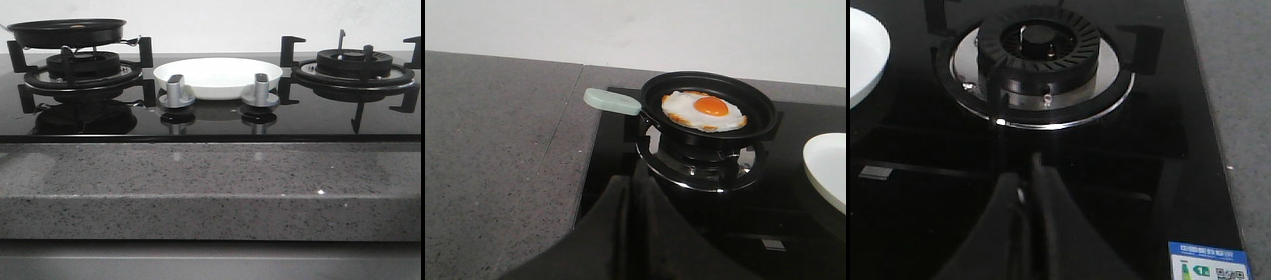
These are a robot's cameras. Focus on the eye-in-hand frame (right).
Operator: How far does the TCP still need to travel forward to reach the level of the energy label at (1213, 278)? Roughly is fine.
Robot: 13 cm
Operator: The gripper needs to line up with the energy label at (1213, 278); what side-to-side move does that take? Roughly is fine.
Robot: 11 cm right
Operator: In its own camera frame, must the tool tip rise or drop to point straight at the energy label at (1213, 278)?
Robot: down
